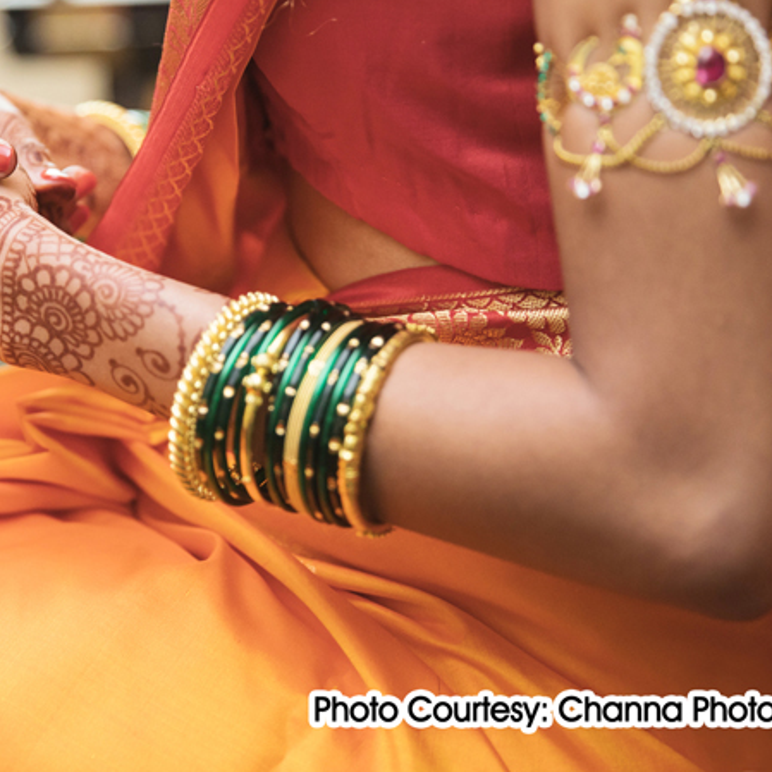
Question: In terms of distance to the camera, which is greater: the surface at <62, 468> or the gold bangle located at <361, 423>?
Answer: surface at <62, 468>

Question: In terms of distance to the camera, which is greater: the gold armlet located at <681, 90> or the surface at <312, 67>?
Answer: surface at <312, 67>

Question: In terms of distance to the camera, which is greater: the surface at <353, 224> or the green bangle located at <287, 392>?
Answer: surface at <353, 224>

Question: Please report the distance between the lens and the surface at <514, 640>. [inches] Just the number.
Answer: 23.1

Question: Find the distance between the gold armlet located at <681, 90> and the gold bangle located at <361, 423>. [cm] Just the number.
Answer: 14.4

